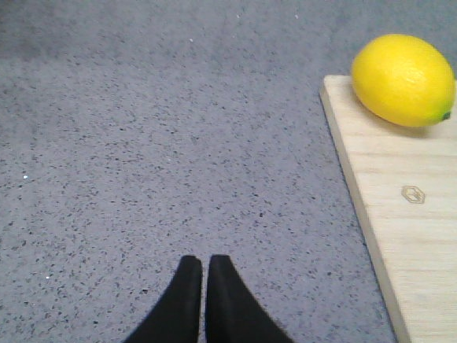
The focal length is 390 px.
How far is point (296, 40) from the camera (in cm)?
44.0
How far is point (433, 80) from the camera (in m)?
0.29
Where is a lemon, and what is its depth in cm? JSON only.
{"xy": [403, 79], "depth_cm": 29.9}
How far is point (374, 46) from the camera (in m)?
0.32
